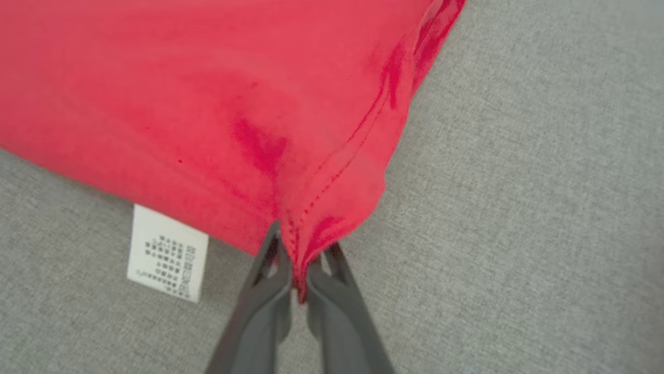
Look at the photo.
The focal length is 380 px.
Operator: what depth is the point at <646, 36> at
Report lengths in mm. Use a full sentence.
Robot: The z-distance from the camera to the point at <646, 36> is 256 millimetres.
Operator: How far away does the point at <415, 229> sit from the point where this was shot in mm? Tell me briefly.
Robot: The depth of the point at <415, 229> is 176 millimetres.
Operator: Tell me the distance from the viewpoint to the point at <578, 146>. Report lengths in mm. Use a full sentence.
Robot: Judging by eye, the point at <578, 146> is 205 millimetres from the camera.
Operator: The point at <553, 297> — depth in mm? Use a full sentence.
Robot: The z-distance from the camera to the point at <553, 297> is 170 millimetres.
Operator: How far from the point at <415, 229> is the point at <607, 103> in mm? Reply in plain English.
Robot: Straight-line distance, the point at <607, 103> to the point at <415, 229>: 137 millimetres.
Operator: Give me the depth of the point at <1, 202>. Report lengths in mm. Tell me briefly.
Robot: The depth of the point at <1, 202> is 162 millimetres.
Operator: What distance is the point at <607, 103> from the camera at in mm? Use a full sentence.
Robot: Judging by eye, the point at <607, 103> is 221 millimetres from the camera.
